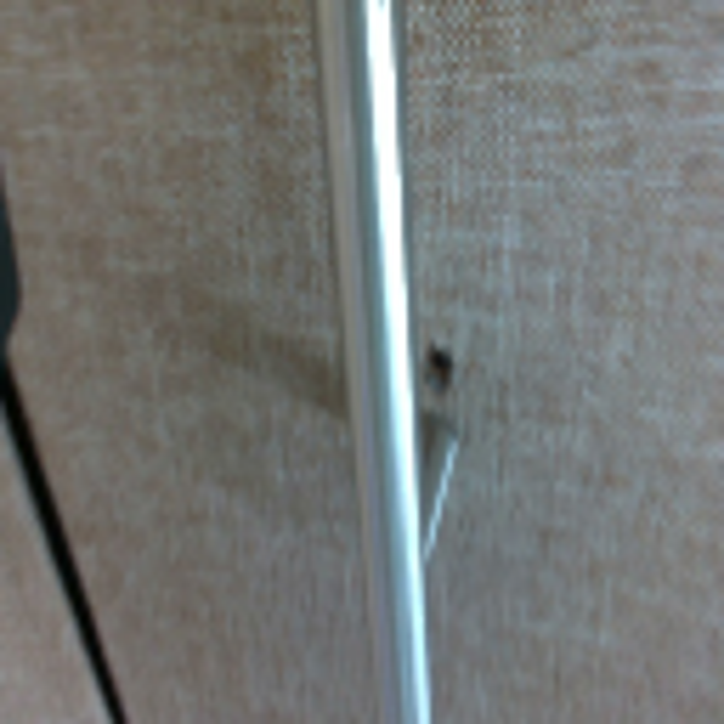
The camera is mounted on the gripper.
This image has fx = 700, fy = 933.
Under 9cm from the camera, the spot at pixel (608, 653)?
No
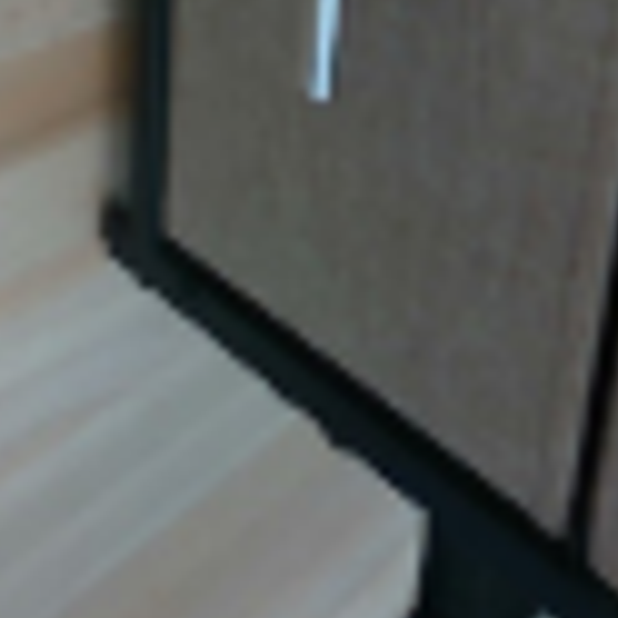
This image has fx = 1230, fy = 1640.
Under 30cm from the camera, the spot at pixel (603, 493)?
No
